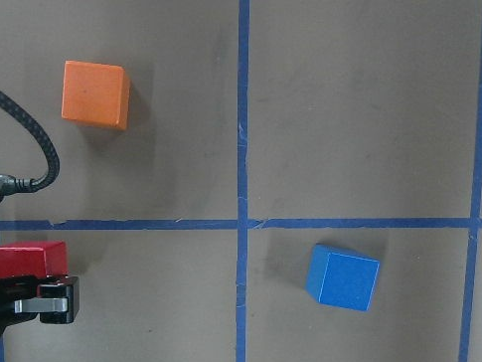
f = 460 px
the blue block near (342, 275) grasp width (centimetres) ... 6.2
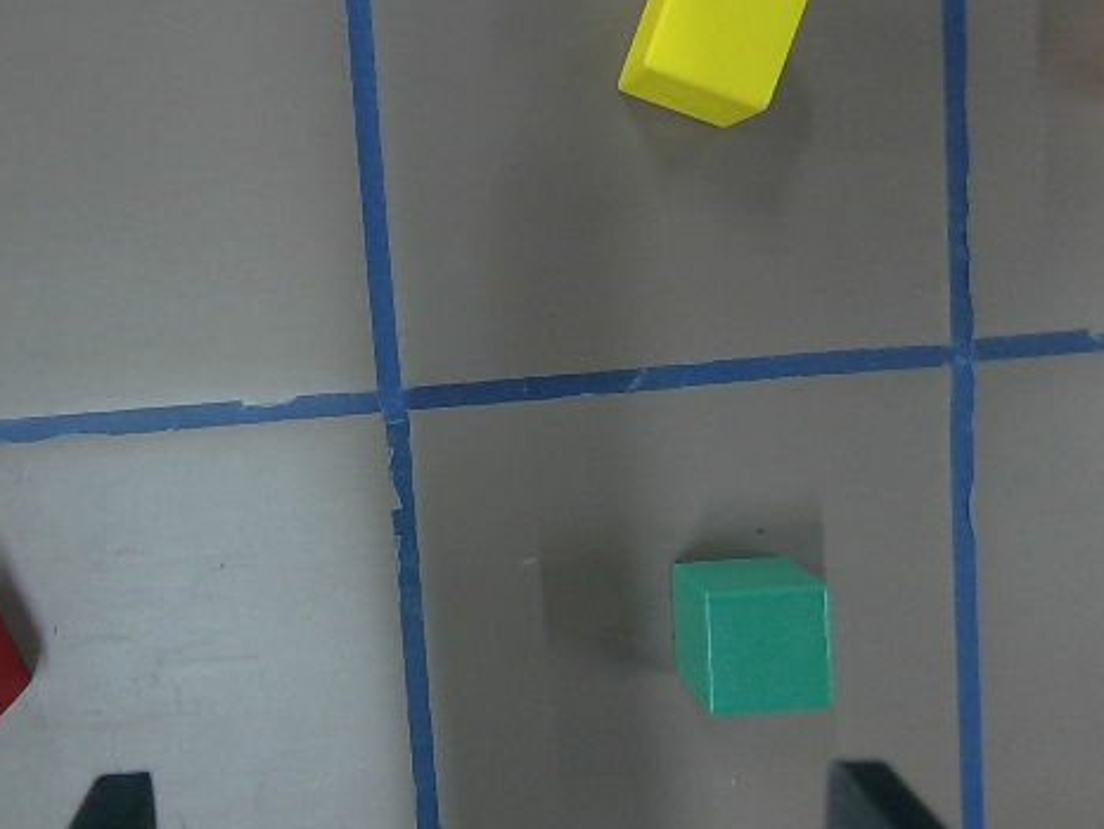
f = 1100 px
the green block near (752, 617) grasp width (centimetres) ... 6.1
